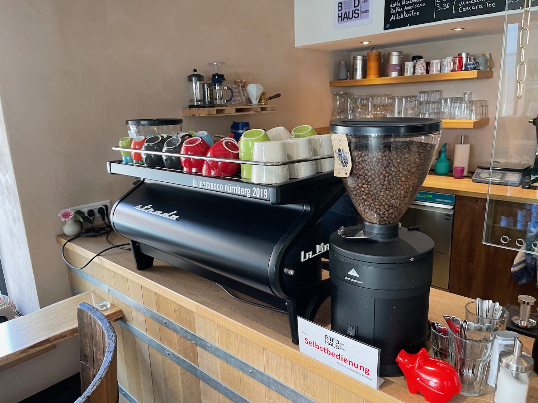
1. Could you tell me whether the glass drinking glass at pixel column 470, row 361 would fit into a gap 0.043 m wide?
No
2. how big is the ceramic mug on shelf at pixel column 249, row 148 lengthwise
0.14 m
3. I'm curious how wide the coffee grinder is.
0.24 m
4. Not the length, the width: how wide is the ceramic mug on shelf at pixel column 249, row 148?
0.08 m
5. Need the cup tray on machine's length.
0.62 m
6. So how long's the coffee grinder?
0.60 m
